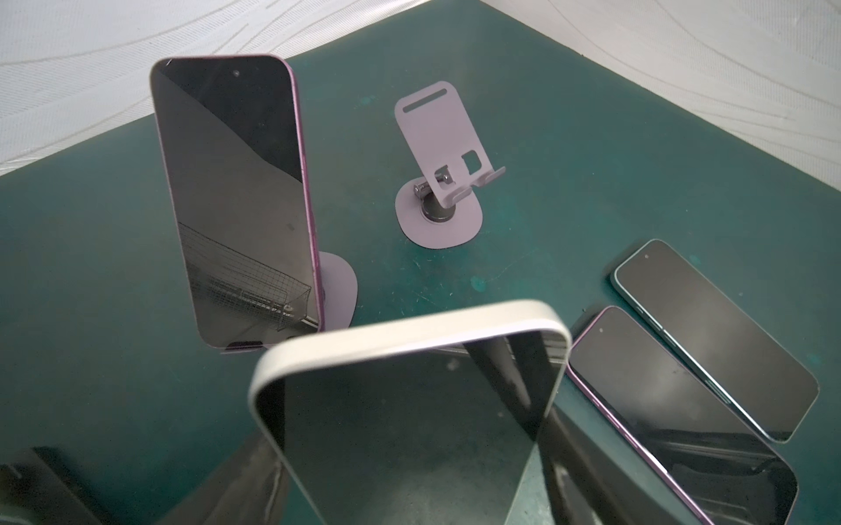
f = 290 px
Input: Should a person facing the camera turn right to look at the purple-edged phone?
Output: yes
Input: In photo terms, if a rope tied to the purple-edged phone is pulled leftwards, does the purple-edged phone move away from the centre or toward the centre?
Output: away from the centre
